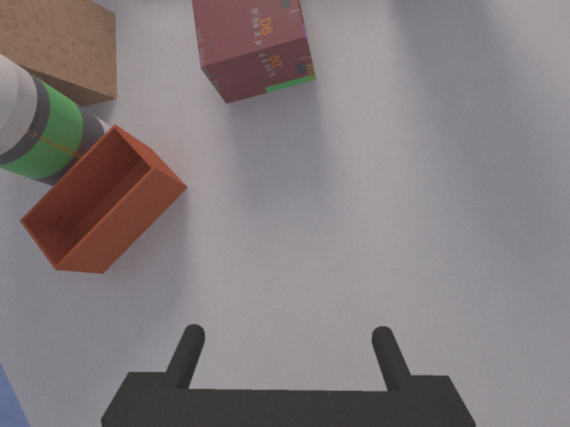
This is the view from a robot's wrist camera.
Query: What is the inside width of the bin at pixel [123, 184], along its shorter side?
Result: 1.6 inches
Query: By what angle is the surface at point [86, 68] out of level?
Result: 63°
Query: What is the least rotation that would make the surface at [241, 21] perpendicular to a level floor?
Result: 90°
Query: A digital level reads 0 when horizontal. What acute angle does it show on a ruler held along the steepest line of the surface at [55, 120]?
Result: 90°
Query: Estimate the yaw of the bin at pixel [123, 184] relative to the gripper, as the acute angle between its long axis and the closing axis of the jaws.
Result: 45°
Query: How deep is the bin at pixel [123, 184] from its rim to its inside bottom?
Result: 1.7 inches
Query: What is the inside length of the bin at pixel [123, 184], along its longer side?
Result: 3.3 inches
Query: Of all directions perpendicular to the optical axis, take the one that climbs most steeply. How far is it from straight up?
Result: 73°
